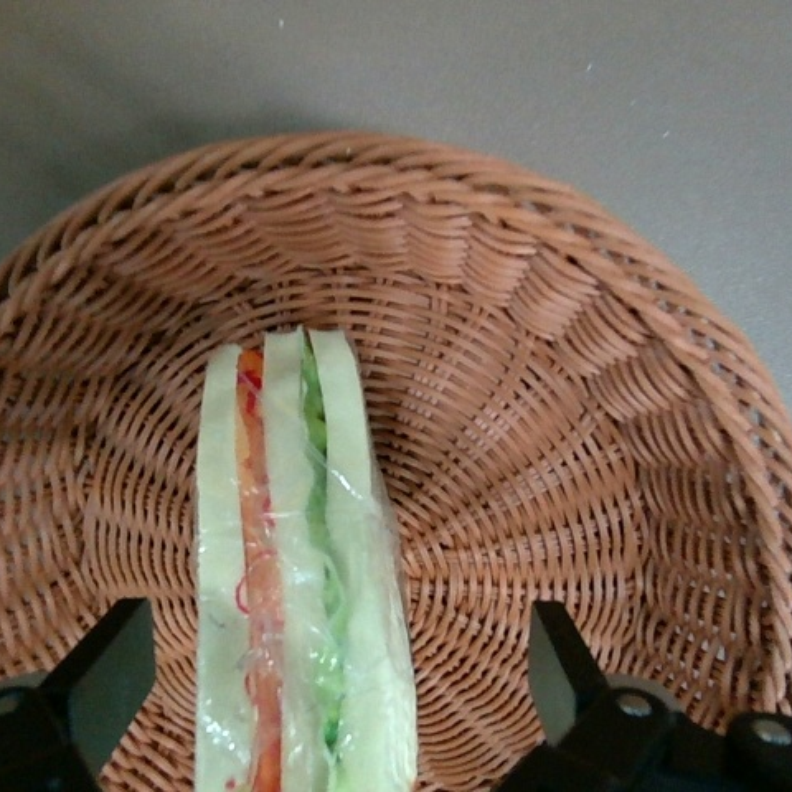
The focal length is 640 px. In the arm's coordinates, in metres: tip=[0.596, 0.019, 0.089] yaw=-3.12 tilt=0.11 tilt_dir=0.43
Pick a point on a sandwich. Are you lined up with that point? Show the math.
Sandwich: pixel (299, 561)
Going straight down, the gripper lands at: (346, 609)
Error right in the picture ≈ -0.013 m
Error up in the picture ≈ 0.011 m
Picture right, in the arm's axes = (cos(yaw), sin(yaw)) = (cos(-3.12), sin(-3.12)) = (-1.000, -0.022)
Picture up, in the arm's axes = (-sin(yaw), cos(yaw)) = (0.022, -1.000)
Move = error right · picture right + error up · picture up = -0.013 · (-1.000, -0.022) + 0.011 · (0.022, -1.000) = (0.013, -0.011) m
New position = tip + move = (0.596, 0.019) + (0.013, -0.011) = (0.609, 0.008) m
Distance to move = √(0.013² + (-0.011)²) = 0.017 m
Lined up (within 0.02 m)? 0.017 < 0.02, so yes
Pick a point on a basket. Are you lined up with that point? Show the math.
Basket: pixel (588, 413)
Going straight down, the gripper lands at: (346, 609)
Error right in the picture ≈ 0.073 m
Error up in the picture ≈ 0.035 m
Picture right, in the arm's axes = (cos(yaw), sin(yaw)) = (cos(-3.12), sin(-3.12)) = (-1.000, -0.022)
Picture up, in the arm's axes = (-sin(yaw), cos(yaw)) = (0.022, -1.000)
Move = error right · picture right + error up · picture up = 0.073 · (-1.000, -0.022) + 0.035 · (0.022, -1.000) = (-0.072, -0.037) m
New position = tip + move = (0.596, 0.019) + (-0.072, -0.037) = (0.524, -0.018) m
Distance to move = √((-0.072)² + (-0.037)²) = 0.081 m
Lined up (within 0.02 m)? 0.081 ≥ 0.02, so no
